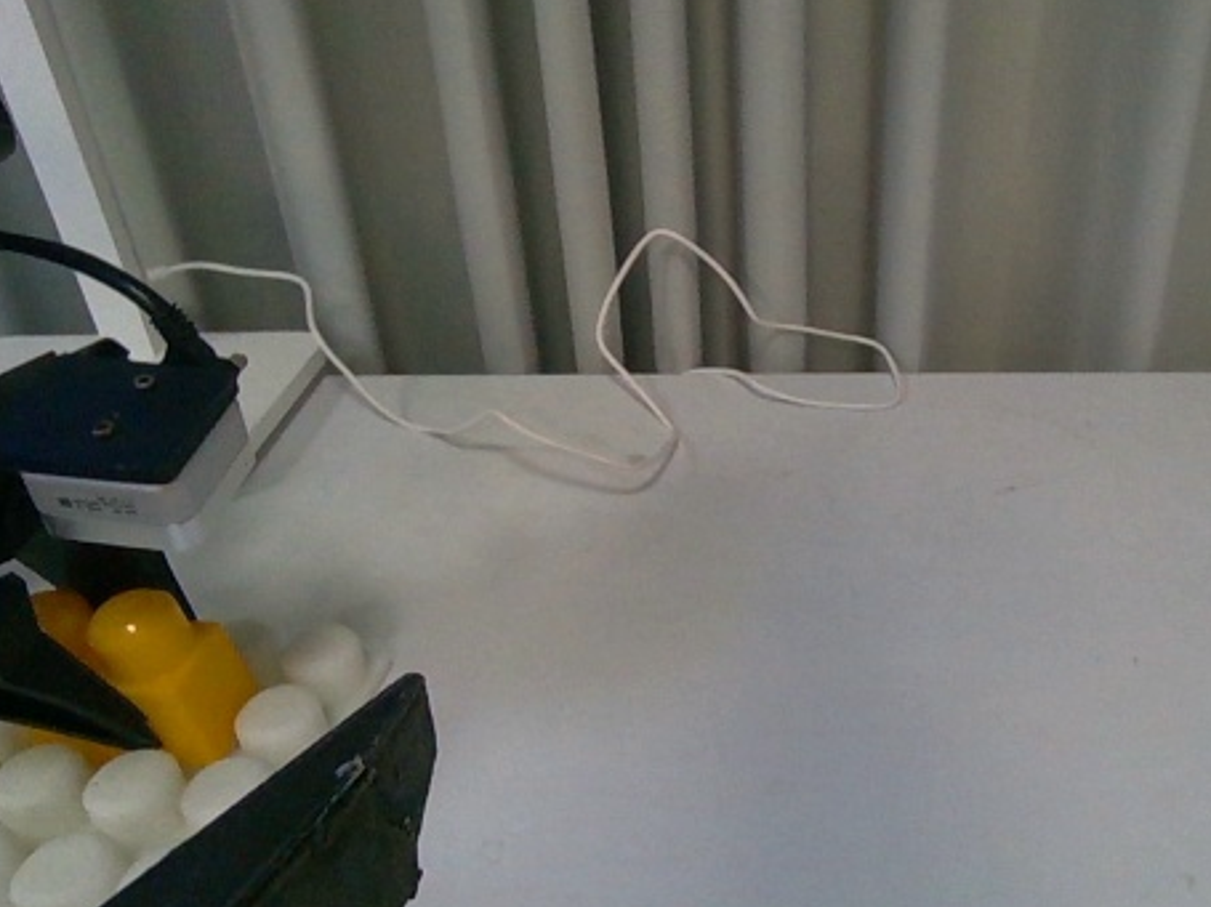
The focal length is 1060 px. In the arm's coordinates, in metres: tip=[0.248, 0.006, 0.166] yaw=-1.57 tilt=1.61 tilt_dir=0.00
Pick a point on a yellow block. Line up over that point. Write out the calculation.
Yellow block: at (155, 666)
Where the gripper would land: below the image
Offset right in the image ≈ -0.181 m
Offset up in the image ≈ 0.157 m
Image right, in the arm's axes = (cos(yaw), sin(yaw)) = (cos(-1.57), sin(-1.57)) = (0.001, -1.000)
Image up, in the arm's axes = (-sin(yaw), cos(yaw)) = (1.000, 0.001)
Move = offset right × image right + offset up × image up = -0.181 × (0.001, -1.000) + 0.157 × (1.000, 0.001) = (0.157, 0.181) m
New position = tip + move = (0.248, 0.006) + (0.157, 0.181) = (0.405, 0.187) m
Length of the move = √(0.157² + 0.181²) = 0.240 m
Lined up already (within 0.02 m)? 0.240 ≥ 0.02, so no
